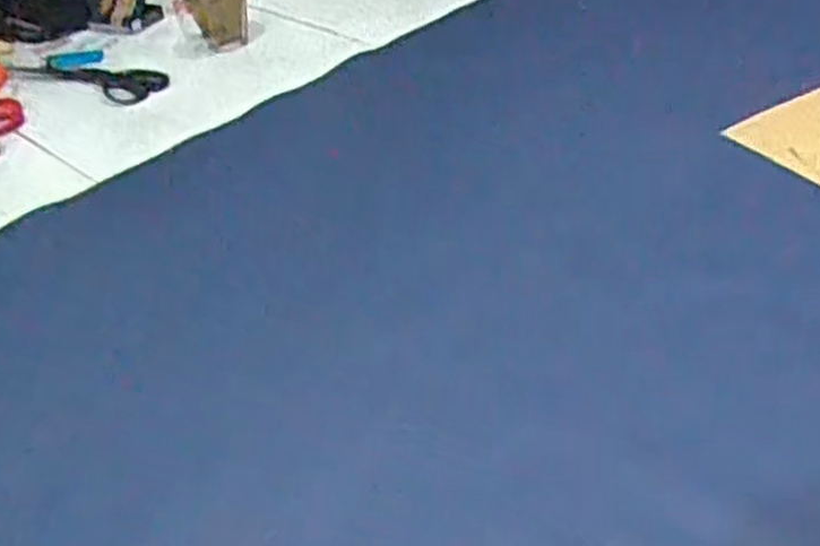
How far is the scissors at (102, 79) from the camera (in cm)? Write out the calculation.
Opposite edges: (11, 70), (169, 78)
Actual size parallel to the image plane ≈ 19.3 cm
Size in pixels = sqrt((169 - 11)^2 + (78 - 70)^2) = 158 px
Focal length ≈ 830 px
Distance = focal length * actual size / size in pixels = 830 * 19.3 / 158 = 101.4 cm
